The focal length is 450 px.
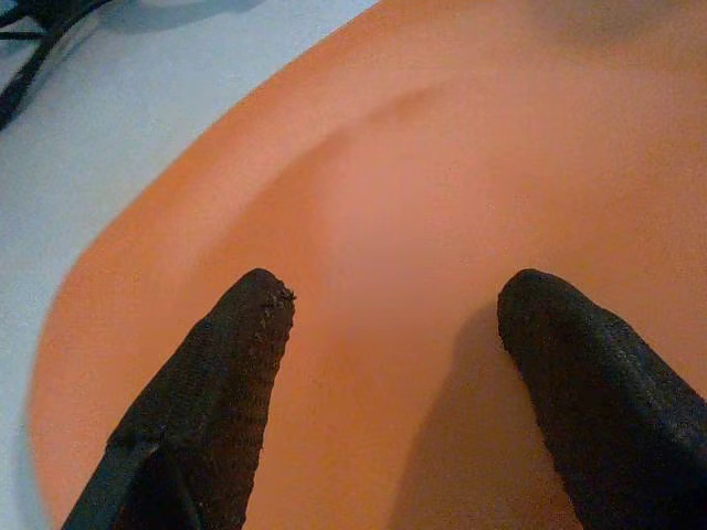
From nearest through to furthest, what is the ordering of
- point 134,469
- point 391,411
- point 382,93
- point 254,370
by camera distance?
point 134,469, point 254,370, point 391,411, point 382,93

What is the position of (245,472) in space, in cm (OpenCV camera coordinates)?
(-1.7, 3.2, 7.2)

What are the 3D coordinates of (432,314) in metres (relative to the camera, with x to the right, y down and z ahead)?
(0.019, 0.010, 0.108)

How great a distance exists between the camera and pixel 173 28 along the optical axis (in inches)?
11.21

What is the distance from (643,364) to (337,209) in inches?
3.49

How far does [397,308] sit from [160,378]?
0.197 ft

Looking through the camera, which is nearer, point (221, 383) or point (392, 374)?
point (221, 383)

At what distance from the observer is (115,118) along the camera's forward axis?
25.4 centimetres

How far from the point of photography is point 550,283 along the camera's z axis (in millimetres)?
86

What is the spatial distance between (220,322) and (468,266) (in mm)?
62

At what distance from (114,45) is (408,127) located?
26.4 centimetres

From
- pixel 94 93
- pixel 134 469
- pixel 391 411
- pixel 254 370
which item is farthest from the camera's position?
pixel 94 93

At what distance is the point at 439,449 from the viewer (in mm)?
93

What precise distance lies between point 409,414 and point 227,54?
22.4cm

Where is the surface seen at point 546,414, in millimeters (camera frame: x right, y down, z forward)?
(35, 26, 81)

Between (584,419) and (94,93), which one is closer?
(584,419)

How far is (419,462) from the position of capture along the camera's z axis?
0.09 m

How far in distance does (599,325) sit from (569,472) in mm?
25

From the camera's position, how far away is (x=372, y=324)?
0.364 feet

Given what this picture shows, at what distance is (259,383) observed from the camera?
7.9 cm

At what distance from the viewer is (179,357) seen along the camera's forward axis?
70mm

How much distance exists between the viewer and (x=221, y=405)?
6.4 centimetres

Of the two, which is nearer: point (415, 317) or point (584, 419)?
point (584, 419)
